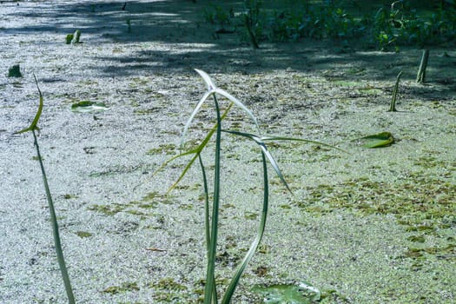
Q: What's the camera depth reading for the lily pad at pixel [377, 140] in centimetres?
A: Approximately 422 centimetres.
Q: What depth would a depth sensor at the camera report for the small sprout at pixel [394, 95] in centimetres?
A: Estimated at 461 centimetres.
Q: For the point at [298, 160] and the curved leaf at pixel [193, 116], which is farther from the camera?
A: My answer is the point at [298, 160].
